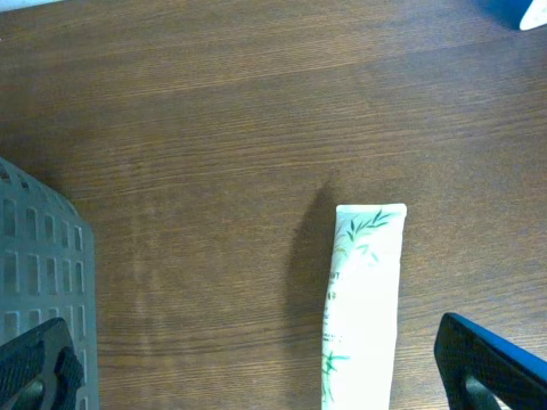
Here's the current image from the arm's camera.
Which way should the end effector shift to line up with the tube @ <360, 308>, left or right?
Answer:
right
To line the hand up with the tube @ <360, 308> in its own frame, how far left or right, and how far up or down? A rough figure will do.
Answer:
8 cm right / 13 cm down
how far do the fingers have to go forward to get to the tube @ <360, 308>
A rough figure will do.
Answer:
16 cm
